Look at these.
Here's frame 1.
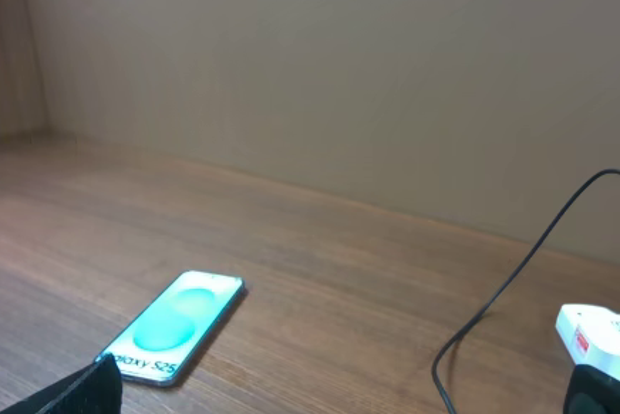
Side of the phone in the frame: left.
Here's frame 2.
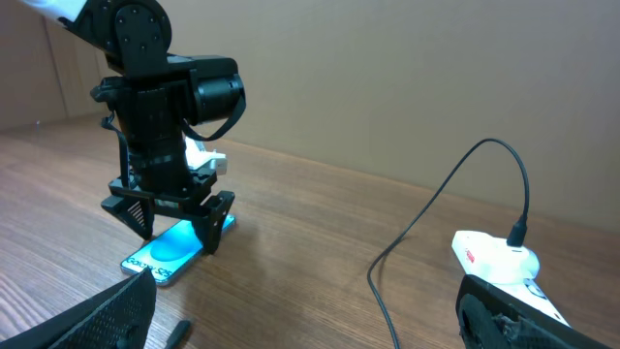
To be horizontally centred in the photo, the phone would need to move right.
